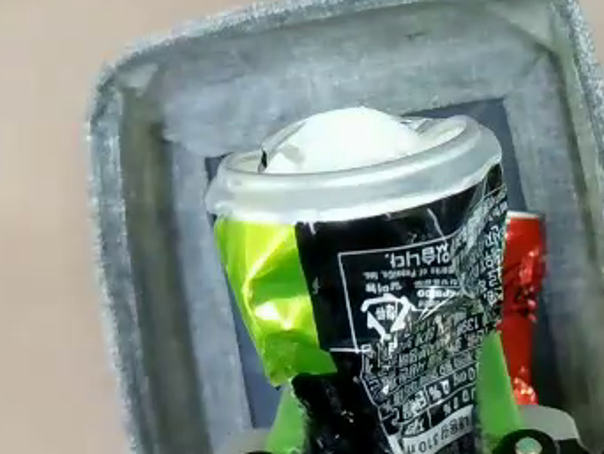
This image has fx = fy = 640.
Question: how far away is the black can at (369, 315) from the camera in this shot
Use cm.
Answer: 10.8 cm

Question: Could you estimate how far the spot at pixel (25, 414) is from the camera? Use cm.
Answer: 37.7 cm

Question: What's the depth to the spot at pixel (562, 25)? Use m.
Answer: 0.247 m

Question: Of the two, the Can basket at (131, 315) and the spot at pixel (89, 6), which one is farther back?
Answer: The spot at pixel (89, 6)

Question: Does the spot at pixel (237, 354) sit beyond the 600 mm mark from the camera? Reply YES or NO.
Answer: NO

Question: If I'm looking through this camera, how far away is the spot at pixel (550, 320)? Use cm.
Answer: 29.7 cm

